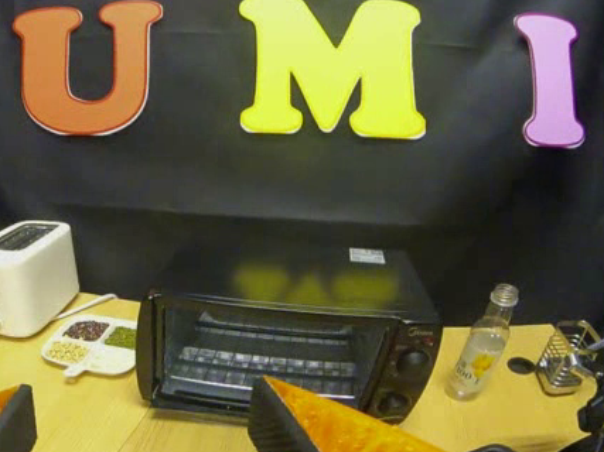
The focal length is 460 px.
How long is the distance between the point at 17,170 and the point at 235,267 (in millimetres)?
551

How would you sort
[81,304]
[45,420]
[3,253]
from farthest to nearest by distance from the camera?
[81,304], [3,253], [45,420]

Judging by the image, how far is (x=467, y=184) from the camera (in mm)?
835

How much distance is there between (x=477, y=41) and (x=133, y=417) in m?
0.92

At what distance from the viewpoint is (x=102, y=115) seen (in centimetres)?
76.3

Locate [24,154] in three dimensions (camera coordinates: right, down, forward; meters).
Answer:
(-0.536, -0.160, 0.752)

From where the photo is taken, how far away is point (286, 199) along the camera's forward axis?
32.63 inches

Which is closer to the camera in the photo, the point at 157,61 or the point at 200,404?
the point at 200,404

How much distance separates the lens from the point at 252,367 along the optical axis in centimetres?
56.5

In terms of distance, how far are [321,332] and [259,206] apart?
0.29 meters

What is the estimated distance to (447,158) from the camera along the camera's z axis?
32.47 inches

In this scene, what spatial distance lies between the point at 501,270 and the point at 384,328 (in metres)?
0.53

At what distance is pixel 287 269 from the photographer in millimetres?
554

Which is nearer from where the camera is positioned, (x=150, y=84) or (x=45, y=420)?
(x=45, y=420)

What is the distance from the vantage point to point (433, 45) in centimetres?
78.0

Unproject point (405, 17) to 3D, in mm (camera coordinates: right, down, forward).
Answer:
(227, -428, 764)

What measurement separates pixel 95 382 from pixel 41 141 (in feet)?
1.79

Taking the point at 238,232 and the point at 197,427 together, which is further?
the point at 238,232

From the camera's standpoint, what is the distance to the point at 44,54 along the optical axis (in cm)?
71.3

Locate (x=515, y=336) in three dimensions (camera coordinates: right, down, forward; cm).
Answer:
(40.6, 22.3, 74.0)

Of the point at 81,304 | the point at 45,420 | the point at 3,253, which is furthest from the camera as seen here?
the point at 81,304

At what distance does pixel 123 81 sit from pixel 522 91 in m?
0.79

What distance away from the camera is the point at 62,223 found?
2.352ft
